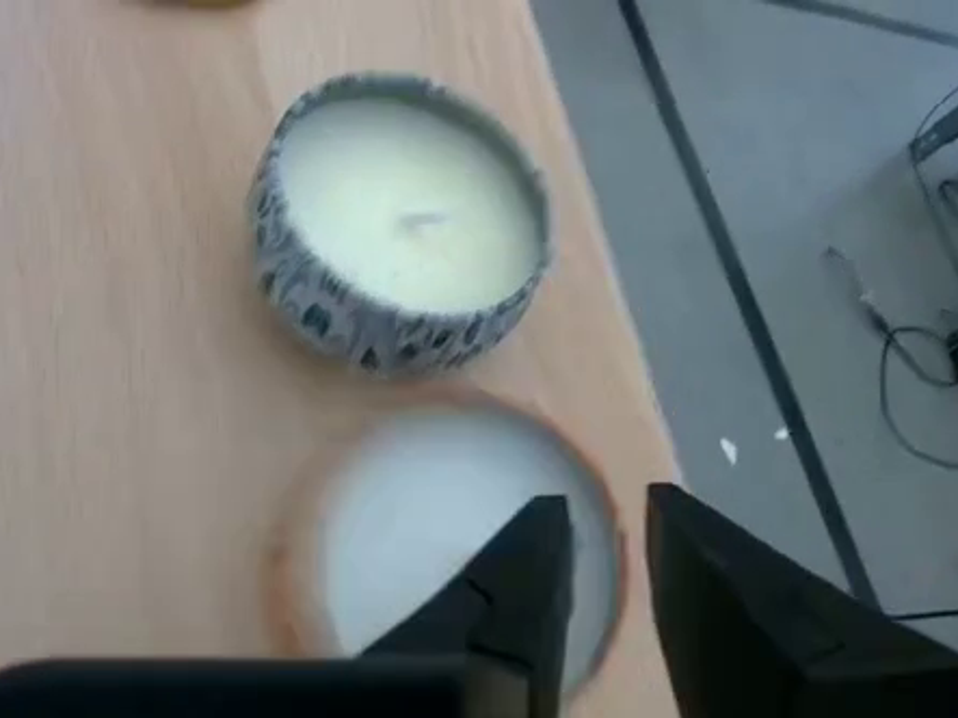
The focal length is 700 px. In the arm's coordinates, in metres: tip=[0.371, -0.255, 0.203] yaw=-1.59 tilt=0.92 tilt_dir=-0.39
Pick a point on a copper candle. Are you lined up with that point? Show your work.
Copper candle: at (437, 543)
Where the gripper would land if it went straight down: (483, 579)
Error right in the picture ≈ -0.011 m
Error up in the picture ≈ 0.007 m
Picture right, in the arm's axes = (cos(yaw), sin(yaw)) = (cos(-1.59), sin(-1.59)) = (-0.019, -1.000)
Picture up, in the arm's axes = (-sin(yaw), cos(yaw)) = (1.000, -0.019)
Move = error right × picture right + error up × picture up = -0.011 × (-0.019, -1.000) + 0.007 × (1.000, -0.019) = (0.007, 0.011) m
Goal = tip + move = (0.371, -0.255) + (0.007, 0.011) = (0.378, -0.244) m
Length of the move = √(0.007² + 0.011²) = 0.013 m
Lined up (within 0.02 m)? 0.013 < 0.02, so yes
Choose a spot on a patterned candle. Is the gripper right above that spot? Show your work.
Patterned candle: at (401, 223)
Where the gripper would land if it went straight down: (483, 579)
Error right in the picture ≈ -0.033 m
Error up in the picture ≈ 0.060 m
Picture right, in the arm's axes = (cos(yaw), sin(yaw)) = (cos(-1.59), sin(-1.59)) = (-0.019, -1.000)
Picture up, in the arm's axes = (-sin(yaw), cos(yaw)) = (1.000, -0.019)
Move = error right × picture right + error up × picture up = -0.033 × (-0.019, -1.000) + 0.060 × (1.000, -0.019) = (0.061, 0.032) m
Goal = tip + move = (0.371, -0.255) + (0.061, 0.032) = (0.432, -0.223) m
Length of the move = √(0.061² + 0.032²) = 0.069 m
Lined up (within 0.02 m)? 0.069 ≥ 0.02, so no
